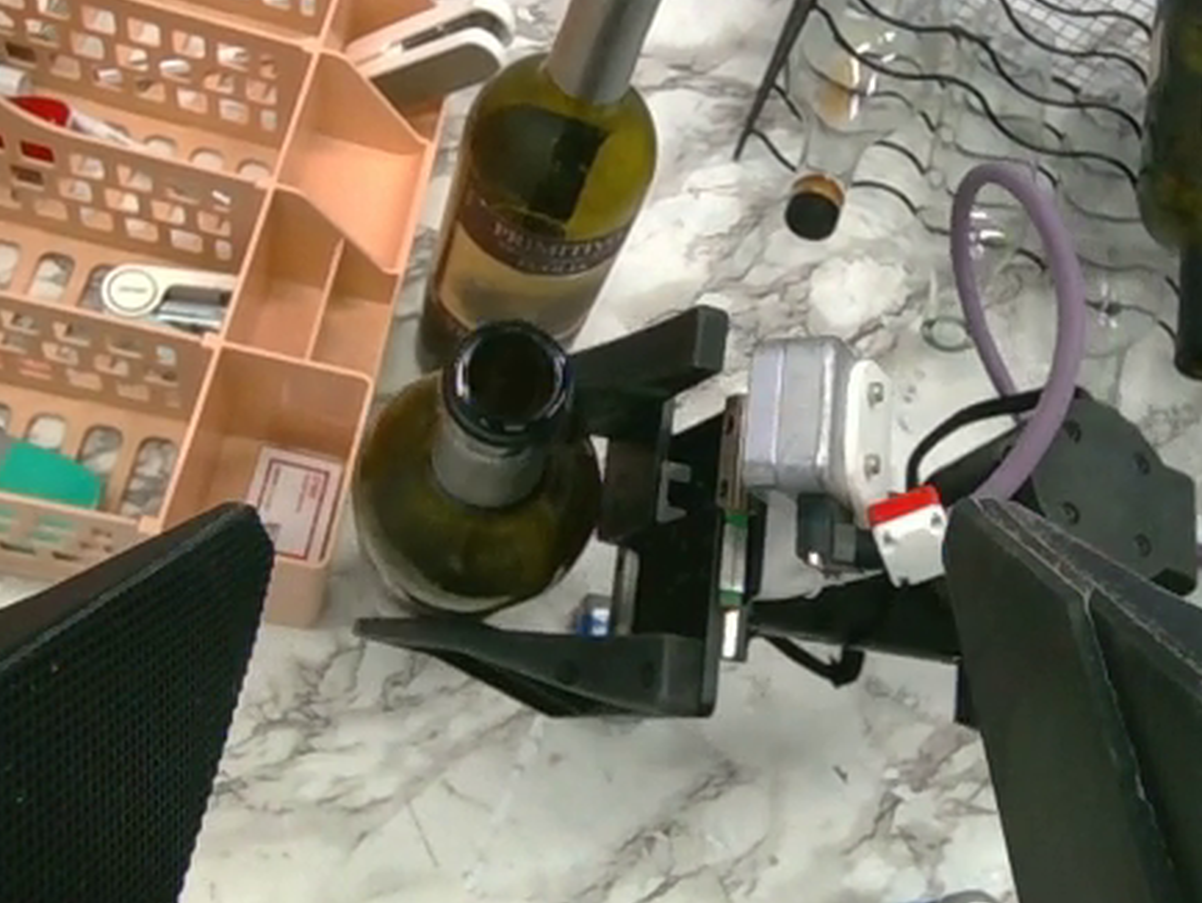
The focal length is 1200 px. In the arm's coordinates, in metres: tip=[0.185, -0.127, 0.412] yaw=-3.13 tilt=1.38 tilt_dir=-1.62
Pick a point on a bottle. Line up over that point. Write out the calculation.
Bottle: pixel (472, 516)
Spot straight below the gripper: (366, 875)
Error right in the image: about 0.004 m
Error up in the image: about 0.068 m
Image right, in the arm's axes = (cos(yaw), sin(yaw)) = (cos(-3.13), sin(-3.13)) = (-1.000, -0.012)
Image up, in the arm's axes = (-sin(yaw), cos(yaw)) = (0.012, -1.000)
Move = error right * image right + error up * image up = 0.004 * (-1.000, -0.012) + 0.068 * (0.012, -1.000) = (-0.003, -0.068) m
New position = tip + move = (0.185, -0.127) + (-0.003, -0.068) = (0.182, -0.195) m
Distance to move = sqrt((-0.003)^2 + (-0.068)^2) = 0.068 m
Already lined up (within 0.02 m)? 0.068 >= 0.02, so no
